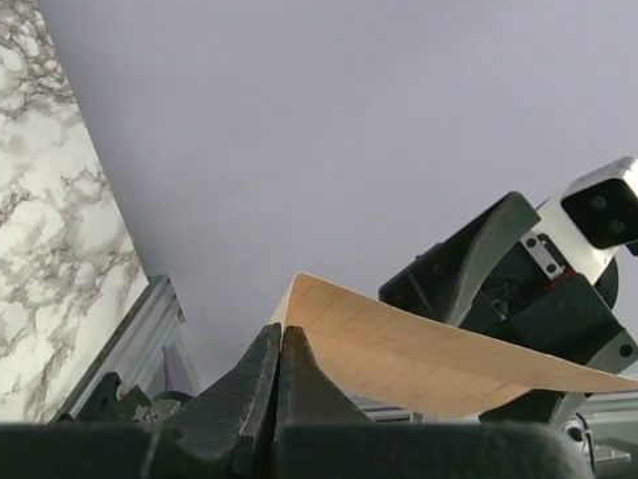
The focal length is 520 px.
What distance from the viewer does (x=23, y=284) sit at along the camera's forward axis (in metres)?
0.510

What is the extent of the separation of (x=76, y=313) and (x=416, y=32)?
511 mm

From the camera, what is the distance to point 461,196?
69.5cm

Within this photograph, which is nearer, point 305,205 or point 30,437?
point 30,437

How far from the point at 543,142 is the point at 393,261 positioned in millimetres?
250

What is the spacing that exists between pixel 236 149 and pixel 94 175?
0.187 m

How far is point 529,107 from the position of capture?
63.1 centimetres

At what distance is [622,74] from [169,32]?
53.4 centimetres

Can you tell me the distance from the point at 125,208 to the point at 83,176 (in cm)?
11.2

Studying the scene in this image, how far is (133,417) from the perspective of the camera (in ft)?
1.947

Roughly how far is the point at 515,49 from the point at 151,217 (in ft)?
1.725

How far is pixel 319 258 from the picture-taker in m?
0.763

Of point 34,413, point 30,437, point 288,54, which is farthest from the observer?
point 288,54

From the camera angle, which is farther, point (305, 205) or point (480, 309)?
point (305, 205)

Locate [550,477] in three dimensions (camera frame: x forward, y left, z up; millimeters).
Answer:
(32, -15, -15)

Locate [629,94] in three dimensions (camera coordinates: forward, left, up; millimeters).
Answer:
(610, -359, 168)

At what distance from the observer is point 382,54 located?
24.59 inches

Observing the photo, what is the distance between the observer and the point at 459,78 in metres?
0.627

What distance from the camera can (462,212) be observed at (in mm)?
707

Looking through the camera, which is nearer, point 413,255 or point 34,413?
point 34,413

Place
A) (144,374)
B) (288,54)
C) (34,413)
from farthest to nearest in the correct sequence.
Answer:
1. (144,374)
2. (288,54)
3. (34,413)

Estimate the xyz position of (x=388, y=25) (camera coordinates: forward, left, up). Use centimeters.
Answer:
(61.0, -8.0, 24.6)

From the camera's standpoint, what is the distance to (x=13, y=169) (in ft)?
1.718
